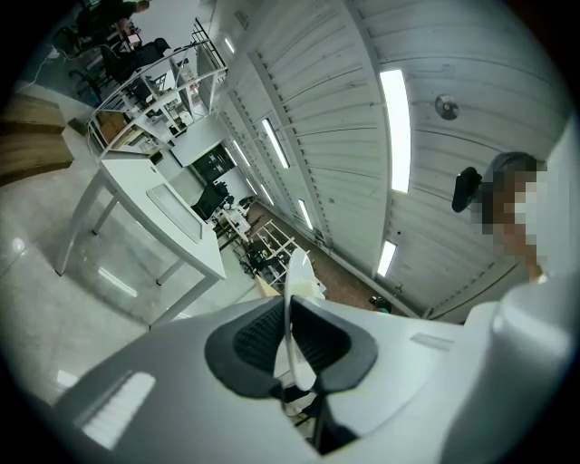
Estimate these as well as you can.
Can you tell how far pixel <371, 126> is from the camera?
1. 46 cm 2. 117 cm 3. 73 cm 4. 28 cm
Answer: 2. 117 cm
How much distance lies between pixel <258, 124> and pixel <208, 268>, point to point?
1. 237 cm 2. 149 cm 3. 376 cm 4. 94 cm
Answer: 3. 376 cm
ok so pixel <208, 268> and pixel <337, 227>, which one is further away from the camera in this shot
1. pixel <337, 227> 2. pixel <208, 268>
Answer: 1. pixel <337, 227>
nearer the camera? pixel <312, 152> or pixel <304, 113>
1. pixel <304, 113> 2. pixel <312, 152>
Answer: 1. pixel <304, 113>
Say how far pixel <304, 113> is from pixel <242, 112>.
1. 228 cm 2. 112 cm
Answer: 1. 228 cm
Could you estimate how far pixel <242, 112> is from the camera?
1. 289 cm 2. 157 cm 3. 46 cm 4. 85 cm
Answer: 1. 289 cm
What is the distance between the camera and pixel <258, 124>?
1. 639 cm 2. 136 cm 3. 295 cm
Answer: 3. 295 cm
